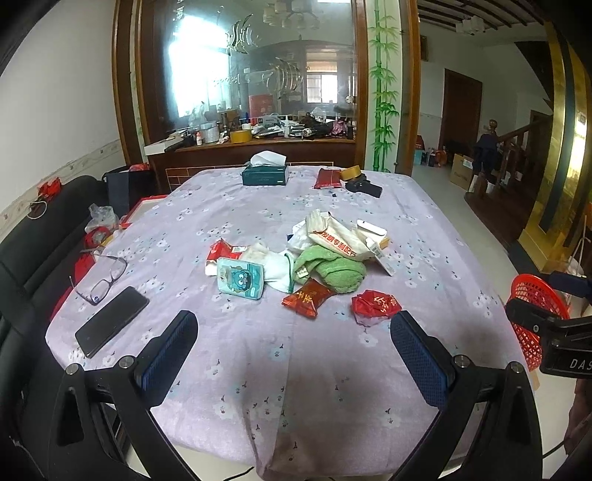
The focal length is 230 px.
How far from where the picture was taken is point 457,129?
332.7cm

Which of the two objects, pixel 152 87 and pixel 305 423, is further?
pixel 152 87

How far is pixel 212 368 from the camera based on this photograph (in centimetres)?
24.2

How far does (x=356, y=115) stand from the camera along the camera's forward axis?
891 millimetres

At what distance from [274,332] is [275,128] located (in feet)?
3.37

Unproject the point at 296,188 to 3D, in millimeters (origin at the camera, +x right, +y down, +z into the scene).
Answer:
(7, -178, 689)

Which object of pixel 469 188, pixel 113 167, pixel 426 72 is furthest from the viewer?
pixel 426 72

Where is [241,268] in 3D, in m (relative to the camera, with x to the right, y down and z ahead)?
(-0.079, 0.034, 0.332)

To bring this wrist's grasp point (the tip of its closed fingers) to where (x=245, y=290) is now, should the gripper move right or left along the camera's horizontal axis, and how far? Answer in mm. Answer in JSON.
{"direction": "left", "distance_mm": 73}

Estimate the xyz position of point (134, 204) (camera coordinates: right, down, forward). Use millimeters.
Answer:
(-924, -239, 1065)

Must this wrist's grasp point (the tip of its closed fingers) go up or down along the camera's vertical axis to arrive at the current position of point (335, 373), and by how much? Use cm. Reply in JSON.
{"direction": "down", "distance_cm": 11.7}

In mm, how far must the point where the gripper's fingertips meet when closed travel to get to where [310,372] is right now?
160

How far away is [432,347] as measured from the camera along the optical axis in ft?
0.23

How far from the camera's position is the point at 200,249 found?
1.472ft

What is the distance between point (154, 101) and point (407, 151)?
148.9cm

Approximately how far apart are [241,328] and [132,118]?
1.63m

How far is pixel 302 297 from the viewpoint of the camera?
11.96 inches

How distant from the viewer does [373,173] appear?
79.5 cm

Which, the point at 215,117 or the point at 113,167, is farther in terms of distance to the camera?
the point at 113,167

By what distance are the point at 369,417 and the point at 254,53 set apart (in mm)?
1673

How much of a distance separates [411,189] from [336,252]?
533 mm

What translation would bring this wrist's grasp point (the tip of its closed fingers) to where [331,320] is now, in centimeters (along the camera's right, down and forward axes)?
(5.2, 7.0, 17.4)

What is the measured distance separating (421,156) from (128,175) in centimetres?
438.8

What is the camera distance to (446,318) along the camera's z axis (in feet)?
0.92

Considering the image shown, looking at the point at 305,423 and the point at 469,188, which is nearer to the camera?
the point at 305,423

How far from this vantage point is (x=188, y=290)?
356mm

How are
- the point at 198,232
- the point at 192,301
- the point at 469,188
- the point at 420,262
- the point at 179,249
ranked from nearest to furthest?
the point at 192,301
the point at 420,262
the point at 179,249
the point at 198,232
the point at 469,188
